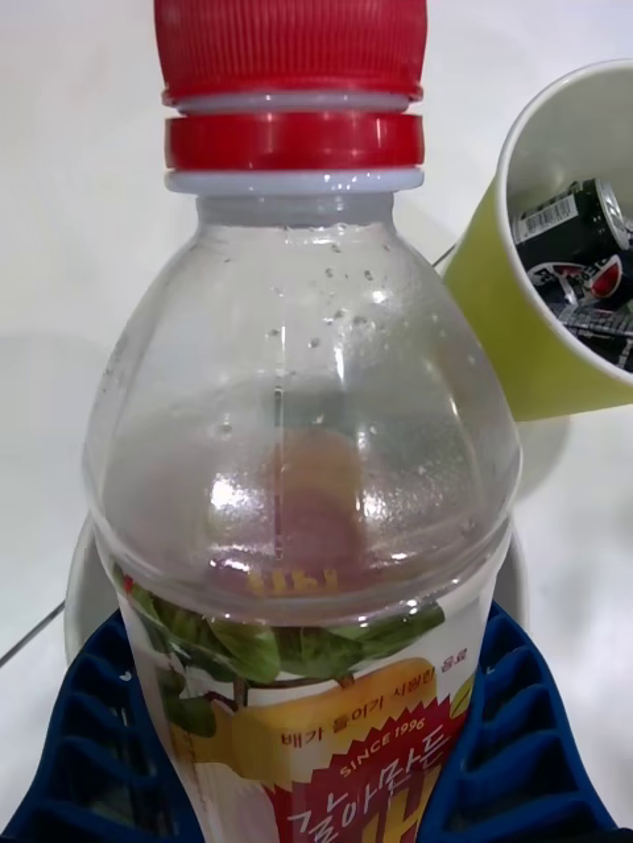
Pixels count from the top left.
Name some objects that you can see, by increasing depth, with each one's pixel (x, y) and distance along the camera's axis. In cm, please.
1. black soda can: [584, 224]; 33.0 cm
2. yellow-green bucket: [580, 127]; 33.7 cm
3. black soda can: [607, 283]; 35.9 cm
4. white bucket: [91, 599]; 42.3 cm

